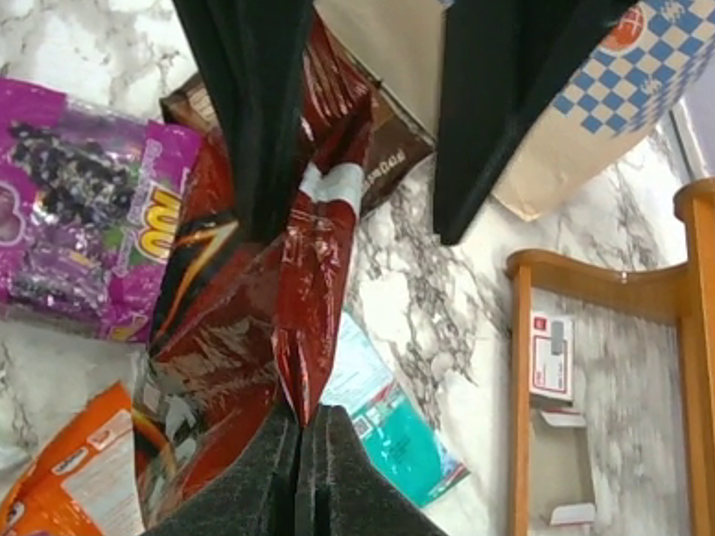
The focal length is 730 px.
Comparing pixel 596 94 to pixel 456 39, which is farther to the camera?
pixel 596 94

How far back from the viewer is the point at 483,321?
56.3cm

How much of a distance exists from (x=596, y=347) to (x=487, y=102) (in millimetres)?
449

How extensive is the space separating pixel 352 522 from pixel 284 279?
0.07m

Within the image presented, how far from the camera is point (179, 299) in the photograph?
0.646ft

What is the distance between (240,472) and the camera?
101mm

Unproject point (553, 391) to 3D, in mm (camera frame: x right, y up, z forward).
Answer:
(145, -92, 534)

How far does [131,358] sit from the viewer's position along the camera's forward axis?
447 millimetres

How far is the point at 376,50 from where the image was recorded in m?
0.60

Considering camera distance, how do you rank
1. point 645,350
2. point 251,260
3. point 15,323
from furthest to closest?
point 645,350 > point 15,323 > point 251,260

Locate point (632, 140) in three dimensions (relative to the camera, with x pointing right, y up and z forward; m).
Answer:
(0.198, 0.091, 0.533)

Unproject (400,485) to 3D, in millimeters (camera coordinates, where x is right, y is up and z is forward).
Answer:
(27, -138, 452)

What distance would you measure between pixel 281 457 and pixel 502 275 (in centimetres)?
49.8

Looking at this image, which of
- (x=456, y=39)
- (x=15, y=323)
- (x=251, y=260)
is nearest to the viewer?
(x=251, y=260)

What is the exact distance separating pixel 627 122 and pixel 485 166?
341mm

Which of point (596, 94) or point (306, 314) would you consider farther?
point (596, 94)

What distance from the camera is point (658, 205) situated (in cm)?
69.6

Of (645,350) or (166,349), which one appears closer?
(166,349)

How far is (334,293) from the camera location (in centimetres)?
14.7

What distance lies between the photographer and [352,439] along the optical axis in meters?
0.12

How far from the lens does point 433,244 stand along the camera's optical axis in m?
0.57

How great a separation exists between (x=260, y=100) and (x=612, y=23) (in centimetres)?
8.2

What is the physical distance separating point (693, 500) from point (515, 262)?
0.756 ft
